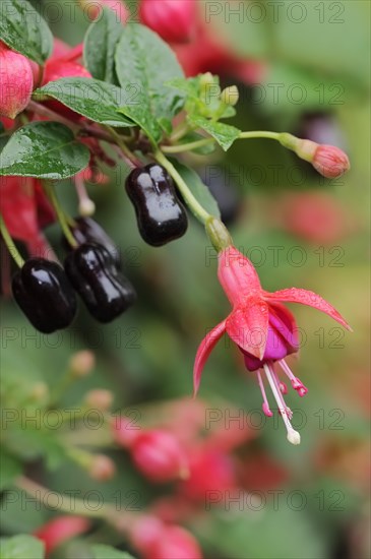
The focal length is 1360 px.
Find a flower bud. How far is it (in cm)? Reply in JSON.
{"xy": [318, 156], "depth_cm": 26.6}
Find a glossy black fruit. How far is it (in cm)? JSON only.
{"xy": [156, 204], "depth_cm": 25.8}
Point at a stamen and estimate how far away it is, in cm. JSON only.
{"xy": [282, 408], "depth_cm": 26.3}
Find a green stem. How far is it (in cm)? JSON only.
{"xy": [212, 140], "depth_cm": 27.1}
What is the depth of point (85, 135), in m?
0.270
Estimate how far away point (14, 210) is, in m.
0.285
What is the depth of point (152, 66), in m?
0.277
